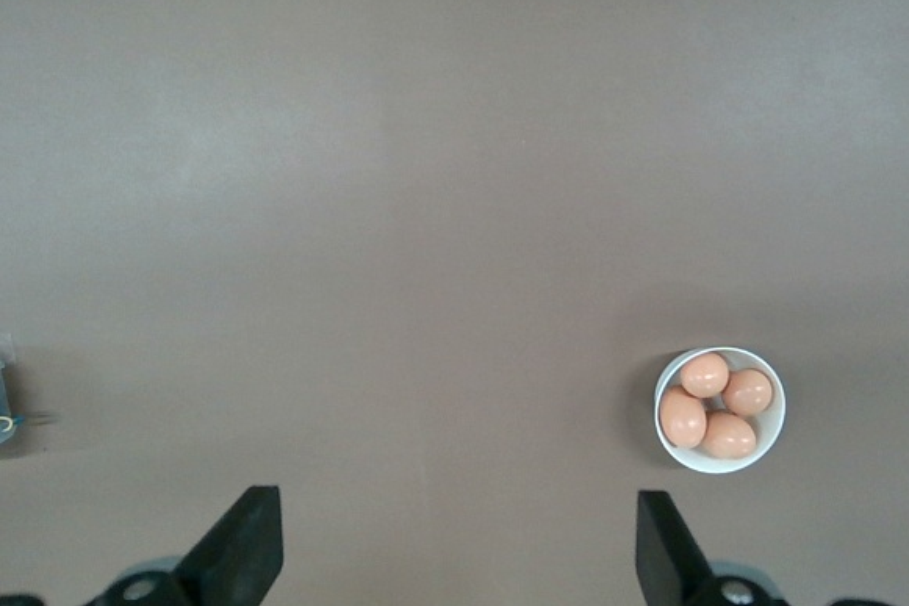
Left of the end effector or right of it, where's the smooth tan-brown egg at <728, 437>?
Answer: Right, as far as I can tell.
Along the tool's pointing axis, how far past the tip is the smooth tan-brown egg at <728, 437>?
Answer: About 36 cm along the axis.
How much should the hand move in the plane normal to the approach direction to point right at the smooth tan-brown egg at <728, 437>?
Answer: It's 21 cm to the right and 12 cm down in the gripper's frame.
